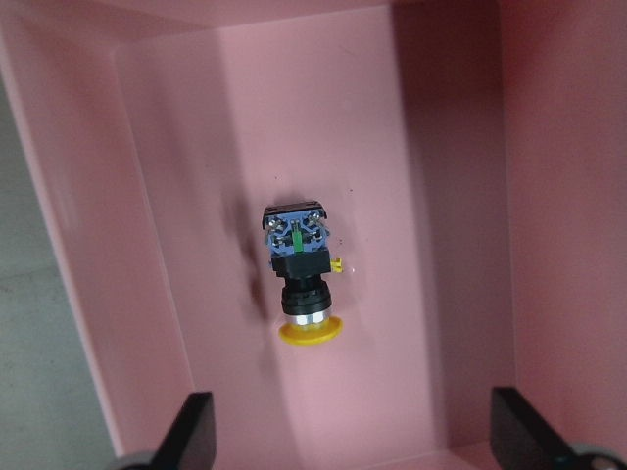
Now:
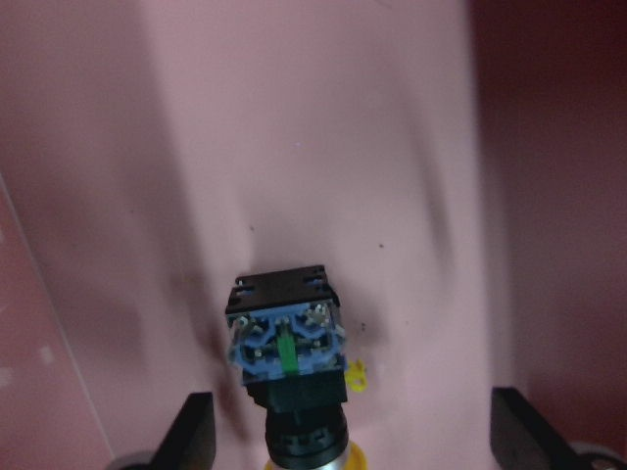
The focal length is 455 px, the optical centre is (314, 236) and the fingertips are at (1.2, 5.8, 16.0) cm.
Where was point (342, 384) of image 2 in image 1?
[328, 259]
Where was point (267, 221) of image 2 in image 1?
[285, 174]
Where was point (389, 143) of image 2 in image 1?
[355, 130]
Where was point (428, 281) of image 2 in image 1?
[379, 214]
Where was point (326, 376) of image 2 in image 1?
[319, 254]
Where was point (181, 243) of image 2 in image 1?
[234, 186]
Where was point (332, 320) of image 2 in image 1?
[323, 224]
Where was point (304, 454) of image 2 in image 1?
[305, 304]
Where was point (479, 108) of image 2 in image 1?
[405, 109]
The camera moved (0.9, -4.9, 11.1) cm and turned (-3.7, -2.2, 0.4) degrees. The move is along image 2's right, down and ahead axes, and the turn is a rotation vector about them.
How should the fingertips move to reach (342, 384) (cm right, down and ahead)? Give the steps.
In image 1: (328, 259)
Lens distortion: small
Corrected for the turn = (328, 259) rotated by (3.7, 2.2, -0.4) degrees = (346, 229)
Shift in y = 229 - 384 = -155 px
Pixels from centre = 229 - 236 = -7 px
Depth = (focal length * move down - pixels from centre * move ahead) / shift = (455 * (-4.9) - (-7) * 11.1) / (-155) = (-2229.5 - (-77.7)) / (-155) = -2151.8 / (-155) = 13.9 cm
Right of the camera = (x - centre x) * depth / focal length = (342 - 314) * 13.9 / 455 = 0.9 cm
Down from the camera = (y - centre y) * depth / focal length = (384 - 236) * 13.9 / 455 = 4.5 cm
Offset = (right, down, depth) - fingertips = (0.9, 4.5, 13.9) - (1.2, 5.8, 16.0) = (-0.3, -1.3, -2.1) cm
Between the fingers? maybe
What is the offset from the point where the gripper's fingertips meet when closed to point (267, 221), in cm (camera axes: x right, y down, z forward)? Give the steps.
In image 1: (285, 174)
Lens distortion: small
Corrected for the turn = (285, 174) rotated by (3.7, 2.2, -0.4) degrees = (302, 144)
Shift in y = 144 - 221 = -77 px
Pixels from centre = 144 - 236 = -92 px
Depth = (focal length * move down - pixels from centre * move ahead) / shift = (455 * (-4.9) - (-92) * 11.1) / (-77) = (-2229.5 - (-1021.2)) / (-77) = -1208.3 / (-77) = 15.7 cm
Right of the camera = (x - centre x) * depth / focal length = (267 - 314) * 15.7 / 455 = -1.6 cm
Down from the camera = (y - centre y) * depth / focal length = (221 - 236) * 15.7 / 455 = -0.5 cm
Offset = (right, down, depth) - fingertips = (-1.6, -0.5, 15.7) - (1.2, 5.8, 16.0) = (-2.8, -6.3, -0.3) cm
Between the fingers? no
